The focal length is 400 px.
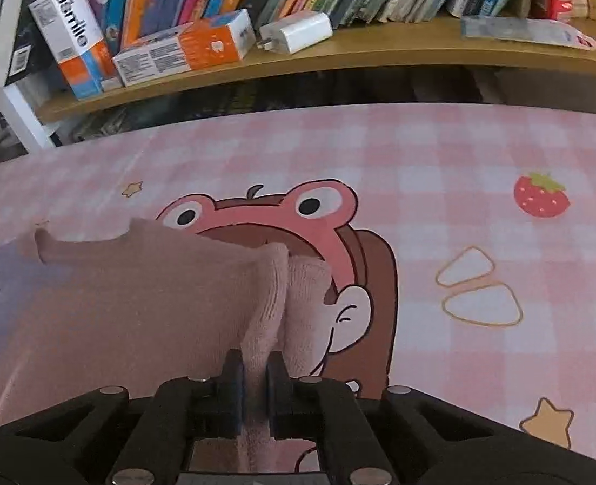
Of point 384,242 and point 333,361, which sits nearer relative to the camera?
point 333,361

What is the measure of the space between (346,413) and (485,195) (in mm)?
184

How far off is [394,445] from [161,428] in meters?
0.05

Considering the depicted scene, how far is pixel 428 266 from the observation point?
0.20 metres

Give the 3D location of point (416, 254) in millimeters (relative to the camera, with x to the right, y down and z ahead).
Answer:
(62, 5, 203)

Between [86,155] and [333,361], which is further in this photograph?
[86,155]

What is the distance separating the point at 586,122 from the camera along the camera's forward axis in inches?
9.75

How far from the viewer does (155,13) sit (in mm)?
372

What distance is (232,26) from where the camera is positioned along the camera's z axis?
33.1cm

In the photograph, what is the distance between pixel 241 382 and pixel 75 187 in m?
0.33

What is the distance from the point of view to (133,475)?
0.05 meters

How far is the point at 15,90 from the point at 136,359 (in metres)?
0.45

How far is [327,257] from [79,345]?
13.9 cm

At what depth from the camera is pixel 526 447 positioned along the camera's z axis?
58 mm

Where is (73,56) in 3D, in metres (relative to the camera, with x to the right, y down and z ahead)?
(-0.246, -0.217, 0.372)

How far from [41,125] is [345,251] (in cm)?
46.5

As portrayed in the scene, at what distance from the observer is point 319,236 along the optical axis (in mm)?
227

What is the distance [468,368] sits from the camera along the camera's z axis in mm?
155

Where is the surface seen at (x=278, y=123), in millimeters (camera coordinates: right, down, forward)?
(-15, -98, 325)

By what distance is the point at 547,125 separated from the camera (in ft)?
0.83

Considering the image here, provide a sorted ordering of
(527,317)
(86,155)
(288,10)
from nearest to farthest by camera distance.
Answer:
(527,317)
(288,10)
(86,155)

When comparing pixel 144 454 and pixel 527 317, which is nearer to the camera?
pixel 144 454

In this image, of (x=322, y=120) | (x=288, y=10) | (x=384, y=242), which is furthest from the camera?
(x=288, y=10)
